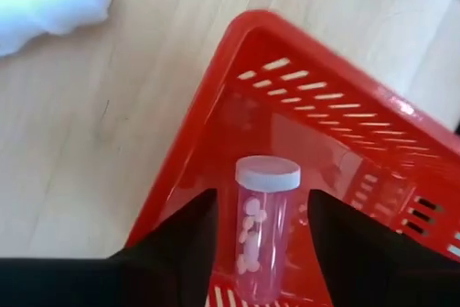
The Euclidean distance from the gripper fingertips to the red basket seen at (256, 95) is six centimetres.
